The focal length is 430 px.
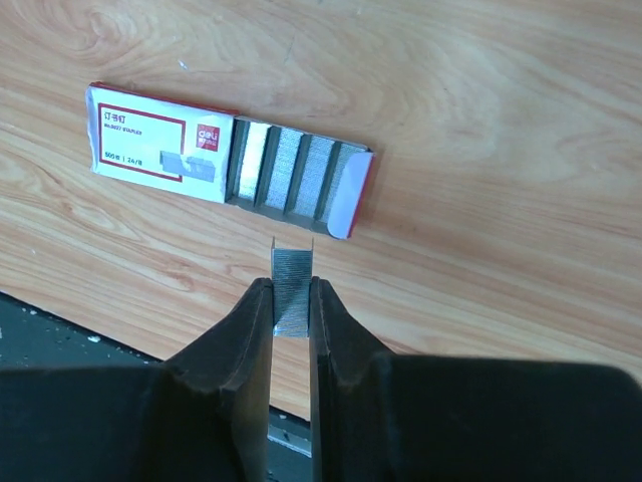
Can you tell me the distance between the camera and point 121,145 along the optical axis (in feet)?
0.60

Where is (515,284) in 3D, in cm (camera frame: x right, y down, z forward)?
(8.1, 1.8, 18.7)

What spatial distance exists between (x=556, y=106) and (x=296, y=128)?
9.6cm

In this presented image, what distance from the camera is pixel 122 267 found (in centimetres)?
22.3

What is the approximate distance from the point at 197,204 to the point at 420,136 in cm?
10.5

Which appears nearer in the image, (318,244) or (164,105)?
(164,105)

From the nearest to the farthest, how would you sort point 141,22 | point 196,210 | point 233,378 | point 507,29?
point 233,378 → point 507,29 → point 141,22 → point 196,210

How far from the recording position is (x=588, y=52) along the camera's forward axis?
151 mm

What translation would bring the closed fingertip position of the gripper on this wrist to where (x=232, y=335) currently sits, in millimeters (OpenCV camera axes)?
(-2, 3, -56)

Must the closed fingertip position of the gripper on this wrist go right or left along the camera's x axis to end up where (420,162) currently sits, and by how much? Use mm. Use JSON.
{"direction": "right", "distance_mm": 57}

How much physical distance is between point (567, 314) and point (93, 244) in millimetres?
229

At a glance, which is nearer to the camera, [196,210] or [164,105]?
[164,105]

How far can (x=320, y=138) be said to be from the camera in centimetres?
17.3

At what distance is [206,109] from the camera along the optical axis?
17.2 centimetres

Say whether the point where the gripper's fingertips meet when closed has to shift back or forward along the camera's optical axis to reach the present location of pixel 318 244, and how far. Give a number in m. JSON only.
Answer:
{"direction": "forward", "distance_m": 0.048}

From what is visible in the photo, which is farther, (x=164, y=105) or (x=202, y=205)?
(x=202, y=205)

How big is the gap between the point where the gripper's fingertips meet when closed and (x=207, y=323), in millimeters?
93

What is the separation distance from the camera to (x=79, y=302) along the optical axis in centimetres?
23.8

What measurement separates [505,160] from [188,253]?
148mm

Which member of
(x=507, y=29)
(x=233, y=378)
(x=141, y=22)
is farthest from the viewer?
(x=141, y=22)

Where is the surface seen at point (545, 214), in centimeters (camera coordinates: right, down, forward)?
(8.7, -1.0, 17.4)

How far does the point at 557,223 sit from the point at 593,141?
0.03 metres

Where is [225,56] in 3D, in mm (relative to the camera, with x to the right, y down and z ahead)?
(-39, -75, 172)

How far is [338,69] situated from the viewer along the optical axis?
167 mm

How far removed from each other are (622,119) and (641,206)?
34 millimetres

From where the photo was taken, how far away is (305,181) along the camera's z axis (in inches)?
7.02

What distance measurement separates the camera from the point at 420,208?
182 millimetres
